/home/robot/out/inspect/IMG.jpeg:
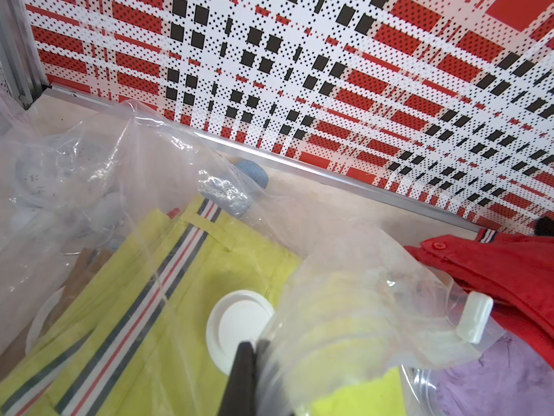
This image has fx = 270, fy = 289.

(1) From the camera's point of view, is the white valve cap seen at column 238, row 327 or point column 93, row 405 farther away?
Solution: white valve cap seen at column 238, row 327
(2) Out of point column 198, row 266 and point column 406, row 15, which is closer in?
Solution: point column 198, row 266
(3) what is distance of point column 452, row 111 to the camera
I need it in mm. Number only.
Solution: 502
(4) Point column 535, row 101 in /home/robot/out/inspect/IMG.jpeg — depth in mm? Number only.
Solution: 485
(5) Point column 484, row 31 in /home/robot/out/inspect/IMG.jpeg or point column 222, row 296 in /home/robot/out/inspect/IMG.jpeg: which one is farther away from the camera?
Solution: point column 484, row 31 in /home/robot/out/inspect/IMG.jpeg
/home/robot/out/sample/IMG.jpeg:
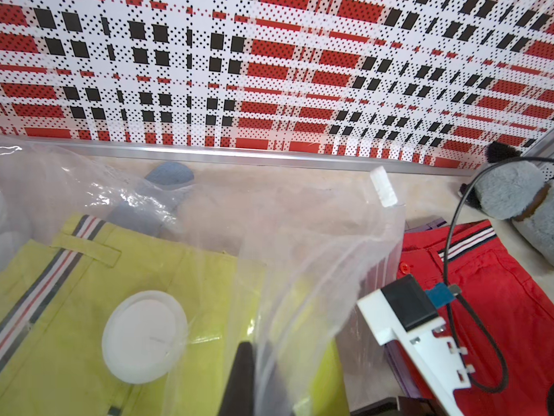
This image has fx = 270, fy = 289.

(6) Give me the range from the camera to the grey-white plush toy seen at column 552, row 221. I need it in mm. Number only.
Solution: 507
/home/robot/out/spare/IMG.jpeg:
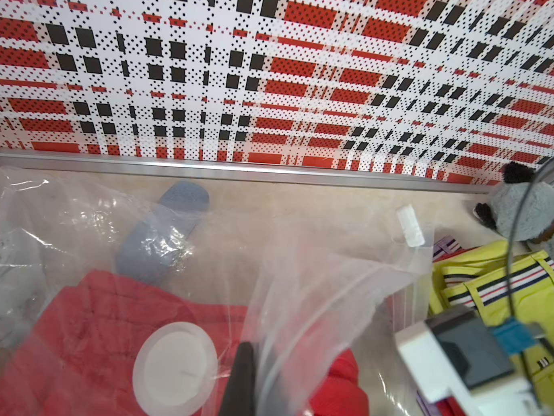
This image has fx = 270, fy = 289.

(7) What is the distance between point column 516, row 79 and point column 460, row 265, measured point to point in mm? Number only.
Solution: 338
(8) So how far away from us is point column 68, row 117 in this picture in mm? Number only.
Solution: 381
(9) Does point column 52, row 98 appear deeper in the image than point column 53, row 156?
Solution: No.
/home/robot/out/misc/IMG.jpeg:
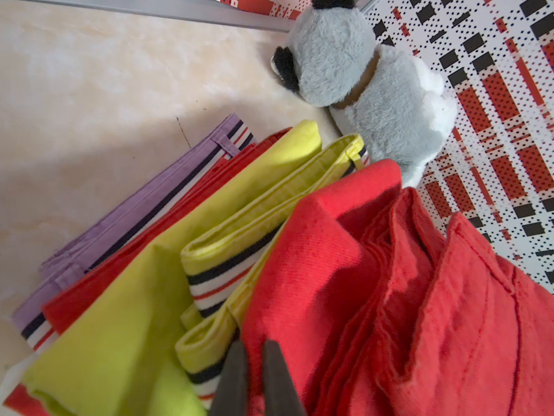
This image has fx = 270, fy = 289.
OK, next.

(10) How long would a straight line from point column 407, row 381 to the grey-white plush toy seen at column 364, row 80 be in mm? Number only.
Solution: 319
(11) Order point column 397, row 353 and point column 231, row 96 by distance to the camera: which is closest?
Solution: point column 397, row 353
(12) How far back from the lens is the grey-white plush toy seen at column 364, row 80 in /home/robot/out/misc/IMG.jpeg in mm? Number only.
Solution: 340
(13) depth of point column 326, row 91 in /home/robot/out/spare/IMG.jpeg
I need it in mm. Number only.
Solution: 446
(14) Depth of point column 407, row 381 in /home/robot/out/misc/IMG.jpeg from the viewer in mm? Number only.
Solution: 101
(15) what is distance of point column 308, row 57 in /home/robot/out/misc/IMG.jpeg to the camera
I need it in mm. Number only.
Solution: 320
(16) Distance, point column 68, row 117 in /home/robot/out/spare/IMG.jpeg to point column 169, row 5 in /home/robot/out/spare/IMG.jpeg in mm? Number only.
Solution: 227
